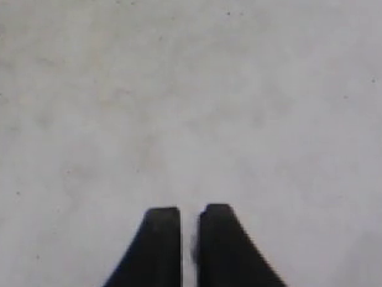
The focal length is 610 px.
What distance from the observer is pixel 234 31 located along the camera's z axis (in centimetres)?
25.7

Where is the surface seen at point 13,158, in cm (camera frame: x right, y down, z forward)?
(-7.5, 0.6, 25.7)

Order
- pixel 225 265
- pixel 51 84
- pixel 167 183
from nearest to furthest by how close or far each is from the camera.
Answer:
pixel 225 265 < pixel 167 183 < pixel 51 84

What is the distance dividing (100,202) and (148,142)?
3.0 cm

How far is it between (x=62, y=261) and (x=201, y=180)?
5.8cm

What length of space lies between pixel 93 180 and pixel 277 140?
7.4cm

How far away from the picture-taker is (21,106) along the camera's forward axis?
0.887ft

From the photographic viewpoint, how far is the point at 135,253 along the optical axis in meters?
0.11

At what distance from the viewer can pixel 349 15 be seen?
244 millimetres

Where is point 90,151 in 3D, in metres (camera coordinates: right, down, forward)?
(-0.041, 0.003, 0.247)

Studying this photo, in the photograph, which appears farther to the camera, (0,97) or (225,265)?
(0,97)

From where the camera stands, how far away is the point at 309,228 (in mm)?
206

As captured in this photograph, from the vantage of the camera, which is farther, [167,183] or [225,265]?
[167,183]

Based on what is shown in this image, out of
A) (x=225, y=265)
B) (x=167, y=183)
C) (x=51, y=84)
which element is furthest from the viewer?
(x=51, y=84)

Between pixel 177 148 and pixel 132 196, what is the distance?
0.03m

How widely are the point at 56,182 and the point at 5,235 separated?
2.7cm

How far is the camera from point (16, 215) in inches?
9.53

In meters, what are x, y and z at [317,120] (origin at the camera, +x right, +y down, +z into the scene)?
(0.047, -0.009, 0.225)

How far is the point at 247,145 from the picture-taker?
0.23 metres

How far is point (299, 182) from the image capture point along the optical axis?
0.705 feet

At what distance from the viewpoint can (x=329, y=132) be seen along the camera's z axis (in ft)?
0.72

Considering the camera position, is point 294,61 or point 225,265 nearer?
point 225,265

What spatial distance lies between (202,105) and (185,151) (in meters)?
0.02
